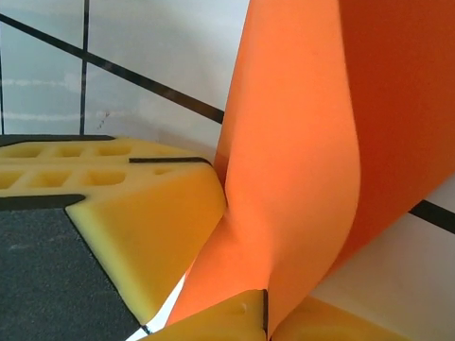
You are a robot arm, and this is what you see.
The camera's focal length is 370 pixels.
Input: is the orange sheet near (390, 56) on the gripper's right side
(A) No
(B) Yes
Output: B
